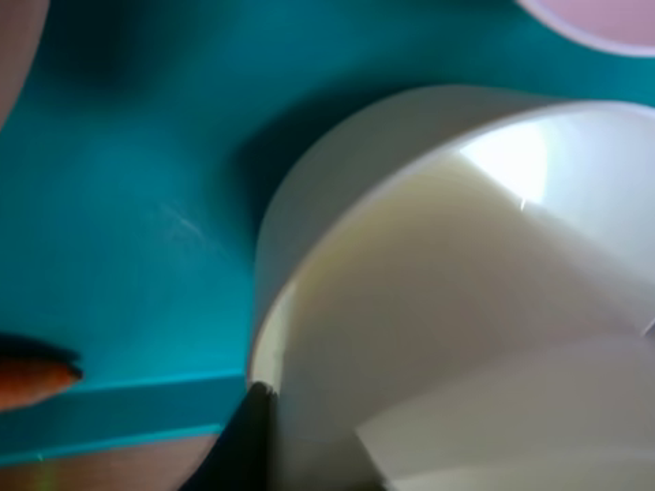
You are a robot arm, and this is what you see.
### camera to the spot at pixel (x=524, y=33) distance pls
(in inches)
approx. 4.8 in

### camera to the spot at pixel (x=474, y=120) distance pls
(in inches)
approx. 3.4 in

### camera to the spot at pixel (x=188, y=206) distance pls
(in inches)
approx. 4.8 in

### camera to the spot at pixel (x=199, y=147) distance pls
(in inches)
approx. 4.4 in

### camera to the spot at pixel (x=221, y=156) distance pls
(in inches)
approx. 4.6 in

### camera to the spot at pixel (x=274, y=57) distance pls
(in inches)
approx. 4.1 in

